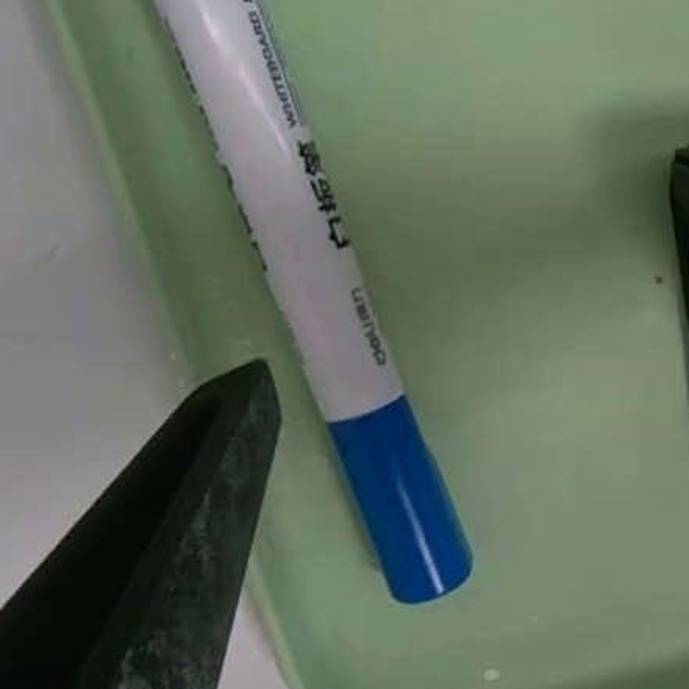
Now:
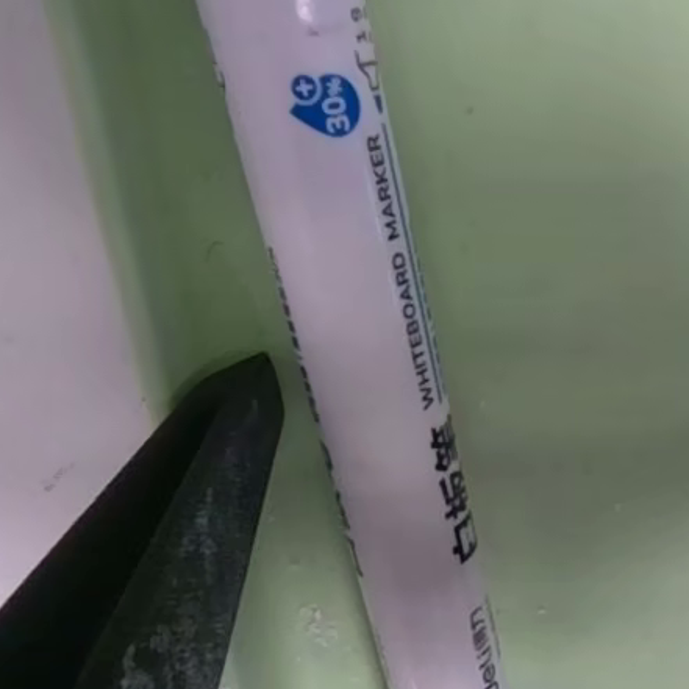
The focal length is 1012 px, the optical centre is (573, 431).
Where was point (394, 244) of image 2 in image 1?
[248, 5]
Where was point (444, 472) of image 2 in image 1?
[313, 177]
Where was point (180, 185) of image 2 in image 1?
[102, 10]
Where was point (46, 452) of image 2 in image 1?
[29, 239]
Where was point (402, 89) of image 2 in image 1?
out of view
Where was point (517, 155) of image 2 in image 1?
out of view
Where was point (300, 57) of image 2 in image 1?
out of view
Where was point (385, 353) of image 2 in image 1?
[254, 85]
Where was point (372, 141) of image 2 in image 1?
out of view
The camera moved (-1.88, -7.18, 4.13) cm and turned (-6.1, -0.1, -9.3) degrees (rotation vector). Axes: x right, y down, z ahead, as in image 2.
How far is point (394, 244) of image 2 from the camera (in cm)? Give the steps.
In image 1: (248, 5)
Lens distortion: small
Without the rotation = (248, 5) rotated by (6.1, 0.1, 9.3) degrees = (318, -178)
Parallax in y = -178 - 244 = -422 px
Pixels from centre = -178 - 431 = -609 px
Depth = (focal length × move down - pixels from centre × move ahead) / parallax = (1012 × (-7.18) - (-609) × 4.13) / (-422) = (-7266.16 - (-2515.17)) / (-422) = -4750.99 / (-422) = 11.3 cm
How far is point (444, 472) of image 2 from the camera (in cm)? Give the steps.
In image 1: (313, 177)
Lens distortion: small
Without the rotation = (313, 177) rotated by (6.1, 0.1, 9.3) degrees = (361, 19)
Parallax in y = 19 - 472 = -453 px
Pixels from centre = 19 - 431 = -412 px
Depth = (focal length × move down - pixels from centre × move ahead) / parallax = (1012 × (-7.18) - (-412) × 4.13) / (-453) = (-7266.16 - (-1701.56)) / (-453) = -5564.6 / (-453) = 12.3 cm
